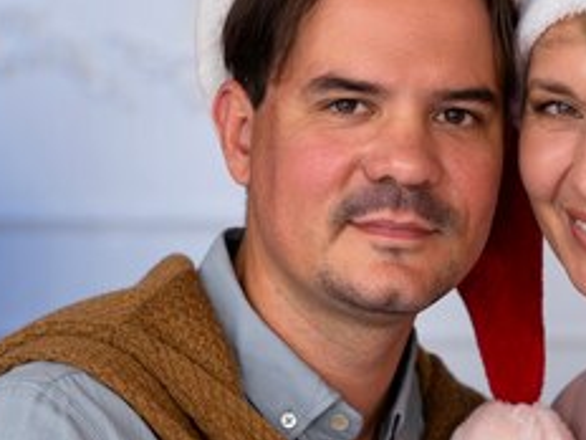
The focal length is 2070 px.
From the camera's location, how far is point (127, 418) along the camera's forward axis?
6.05 ft

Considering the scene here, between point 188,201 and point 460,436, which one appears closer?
point 460,436

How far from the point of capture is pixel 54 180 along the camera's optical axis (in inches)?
158

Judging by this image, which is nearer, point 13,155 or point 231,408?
point 231,408

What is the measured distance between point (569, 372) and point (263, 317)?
185cm

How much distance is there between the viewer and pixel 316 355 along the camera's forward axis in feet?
6.65

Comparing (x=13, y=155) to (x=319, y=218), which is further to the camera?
(x=13, y=155)

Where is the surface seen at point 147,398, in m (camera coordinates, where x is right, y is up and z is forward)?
(-0.13, -0.16, 1.86)

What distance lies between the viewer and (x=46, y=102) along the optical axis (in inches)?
158

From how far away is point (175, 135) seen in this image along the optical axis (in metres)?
3.96

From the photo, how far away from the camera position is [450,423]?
215cm

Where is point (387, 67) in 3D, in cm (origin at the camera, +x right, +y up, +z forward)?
(9, 14, 195)

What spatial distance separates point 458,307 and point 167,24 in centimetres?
77

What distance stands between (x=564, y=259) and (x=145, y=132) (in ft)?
6.87

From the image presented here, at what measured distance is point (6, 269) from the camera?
4.04 m

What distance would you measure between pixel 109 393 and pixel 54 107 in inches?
86.7

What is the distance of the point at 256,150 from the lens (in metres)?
2.06

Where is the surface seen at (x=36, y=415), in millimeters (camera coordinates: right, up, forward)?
(-223, -170, 1801)

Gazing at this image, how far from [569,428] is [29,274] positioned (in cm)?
207

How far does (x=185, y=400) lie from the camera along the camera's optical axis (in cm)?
189

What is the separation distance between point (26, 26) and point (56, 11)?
65mm
